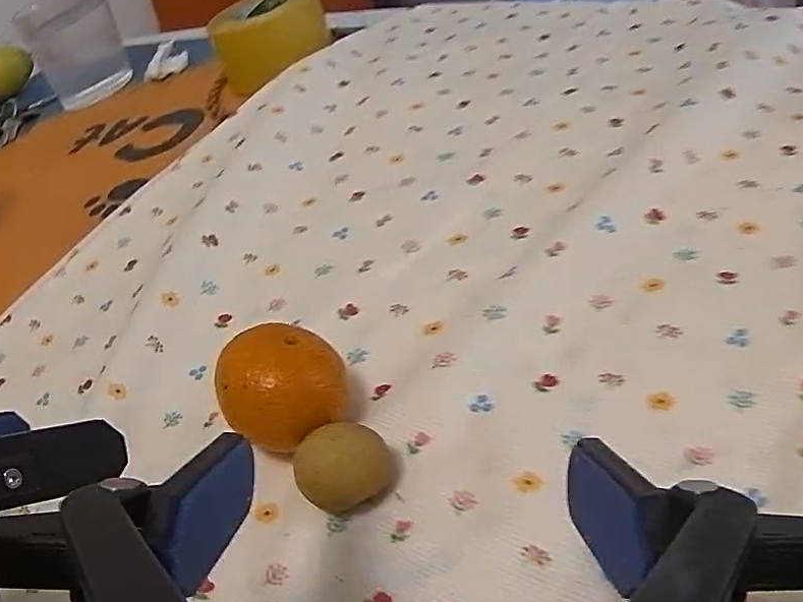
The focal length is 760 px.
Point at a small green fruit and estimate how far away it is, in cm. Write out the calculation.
Location: (342, 464)
Opposite edges: (309, 433), (378, 502)
Span in pixels = sqrt((378 - 309)**2 + (502 - 433)**2) = 98 px
Physical span ~ 2.8 cm
Distance = focal length * physical span / span in pixels = 760 * 2.8 / 98 = 21.7 cm
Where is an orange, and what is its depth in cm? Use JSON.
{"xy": [281, 385], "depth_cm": 22.3}
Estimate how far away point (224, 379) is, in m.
0.23
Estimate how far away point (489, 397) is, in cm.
23.7
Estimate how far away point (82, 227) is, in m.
0.42
